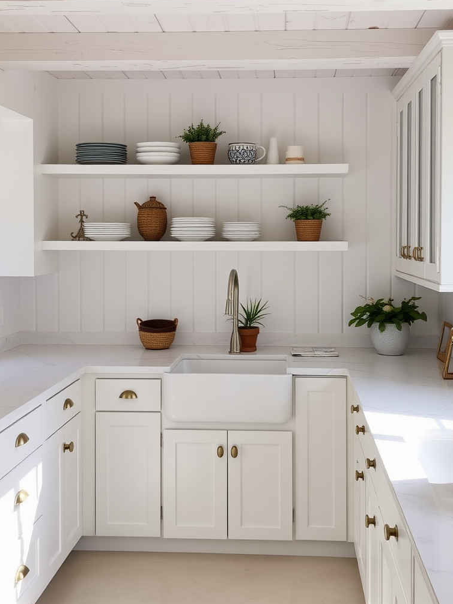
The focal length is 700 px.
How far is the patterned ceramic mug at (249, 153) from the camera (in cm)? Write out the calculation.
Edges: (227, 153), (265, 153)
True span ≈ 19.7 cm
Apparent span = 265 - 227 = 38 px
Distance = focal length * true span / apparent span = 700 * 19.7 / 38 = 362.9 cm
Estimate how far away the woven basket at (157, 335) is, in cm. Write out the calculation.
Edges: (136, 323), (178, 323)
True span ≈ 22.0 cm
Apparent span = 178 - 136 = 42 px
Distance = focal length * true span / apparent span = 700 * 22.0 / 42 = 366.7 cm
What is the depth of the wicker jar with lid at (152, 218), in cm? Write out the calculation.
Edges: (150, 196), (150, 241)
True span ≈ 23.6 cm
Apparent span = 241 - 196 = 45 px
Distance = focal length * true span / apparent span = 700 * 23.6 / 45 = 367.1 cm
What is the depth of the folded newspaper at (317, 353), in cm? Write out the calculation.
Edges: (290, 352), (338, 352)
True span ≈ 24.2 cm
Apparent span = 338 - 290 = 48 px
Distance = focal length * true span / apparent span = 700 * 24.2 / 48 = 352.9 cm
